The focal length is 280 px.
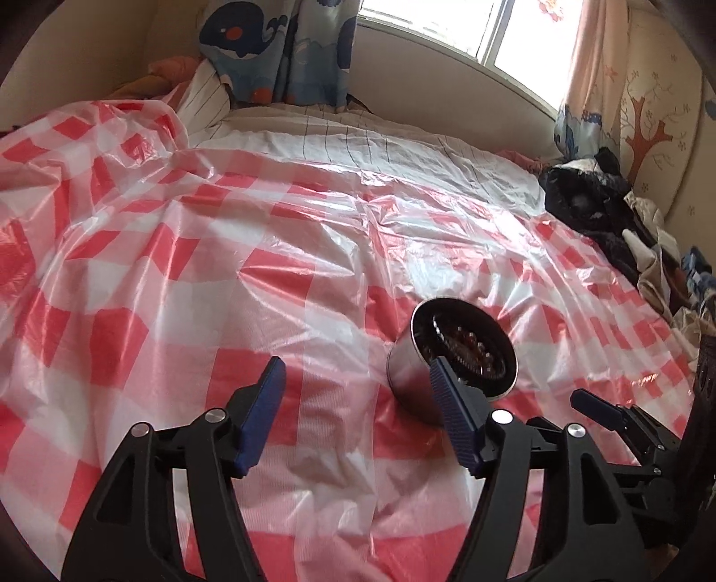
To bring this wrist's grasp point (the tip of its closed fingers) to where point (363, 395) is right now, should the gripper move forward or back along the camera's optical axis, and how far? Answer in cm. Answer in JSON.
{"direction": "forward", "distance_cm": 4.2}

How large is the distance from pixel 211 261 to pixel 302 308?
89 mm

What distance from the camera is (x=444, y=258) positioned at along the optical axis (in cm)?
33.5

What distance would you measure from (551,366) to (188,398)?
32.1cm

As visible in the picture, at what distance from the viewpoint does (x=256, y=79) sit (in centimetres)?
62.1

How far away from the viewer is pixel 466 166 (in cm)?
73.1

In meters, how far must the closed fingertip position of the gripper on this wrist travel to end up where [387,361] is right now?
0.077

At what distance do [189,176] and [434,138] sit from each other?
0.787m

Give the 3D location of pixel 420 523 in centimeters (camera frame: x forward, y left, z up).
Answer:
(12.0, -3.9, -14.0)

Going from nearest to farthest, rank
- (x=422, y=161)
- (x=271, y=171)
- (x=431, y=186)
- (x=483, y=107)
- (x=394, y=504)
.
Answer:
(x=394, y=504) → (x=271, y=171) → (x=431, y=186) → (x=422, y=161) → (x=483, y=107)

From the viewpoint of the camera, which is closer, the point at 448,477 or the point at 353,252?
the point at 448,477

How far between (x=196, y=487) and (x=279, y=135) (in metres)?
0.715

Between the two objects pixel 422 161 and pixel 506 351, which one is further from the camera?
pixel 422 161

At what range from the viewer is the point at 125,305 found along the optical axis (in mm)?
139

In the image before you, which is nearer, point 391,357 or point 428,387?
point 428,387

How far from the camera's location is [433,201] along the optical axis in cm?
47.1

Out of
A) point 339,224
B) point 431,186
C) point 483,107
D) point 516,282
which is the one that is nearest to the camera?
point 339,224

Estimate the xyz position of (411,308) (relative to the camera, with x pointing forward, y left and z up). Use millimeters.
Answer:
(267, -54, -16)

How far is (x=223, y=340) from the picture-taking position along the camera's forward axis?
0.160 metres

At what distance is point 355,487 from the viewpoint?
0.126 meters

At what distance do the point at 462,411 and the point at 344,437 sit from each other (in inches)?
3.61

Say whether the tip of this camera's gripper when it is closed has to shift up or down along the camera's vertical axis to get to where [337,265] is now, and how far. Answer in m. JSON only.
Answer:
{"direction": "up", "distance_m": 0.059}

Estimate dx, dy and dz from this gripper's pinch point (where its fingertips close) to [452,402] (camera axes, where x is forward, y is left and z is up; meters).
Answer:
(-0.039, -0.036, -0.006)

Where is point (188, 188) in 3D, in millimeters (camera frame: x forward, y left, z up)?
(291, 215, 133)

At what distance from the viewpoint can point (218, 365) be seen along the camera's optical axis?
0.149 m

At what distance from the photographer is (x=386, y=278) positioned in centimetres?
28.3

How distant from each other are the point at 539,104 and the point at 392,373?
1.513m
